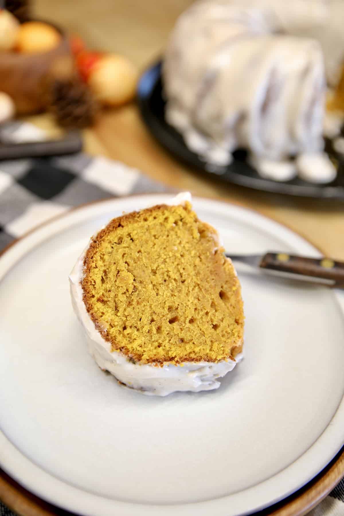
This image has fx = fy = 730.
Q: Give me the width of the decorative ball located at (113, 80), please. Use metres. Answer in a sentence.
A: The real width of the decorative ball located at (113, 80) is roughly 0.044 metres.
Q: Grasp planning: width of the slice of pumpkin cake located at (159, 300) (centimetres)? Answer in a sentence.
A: The width of the slice of pumpkin cake located at (159, 300) is 9.6 centimetres.
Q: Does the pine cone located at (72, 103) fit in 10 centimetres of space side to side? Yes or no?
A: yes
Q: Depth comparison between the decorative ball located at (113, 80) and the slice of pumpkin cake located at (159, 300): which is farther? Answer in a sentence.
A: Between the slice of pumpkin cake located at (159, 300) and the decorative ball located at (113, 80), the one that lies farther from the camera is the decorative ball.
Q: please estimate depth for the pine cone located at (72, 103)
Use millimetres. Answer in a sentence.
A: In camera coordinates, the pine cone located at (72, 103) has a depth of 582 millimetres.
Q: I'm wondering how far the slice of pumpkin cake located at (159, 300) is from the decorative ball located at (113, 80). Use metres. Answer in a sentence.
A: The estimated distance from the slice of pumpkin cake located at (159, 300) to the decorative ball located at (113, 80) is 0.296 metres.
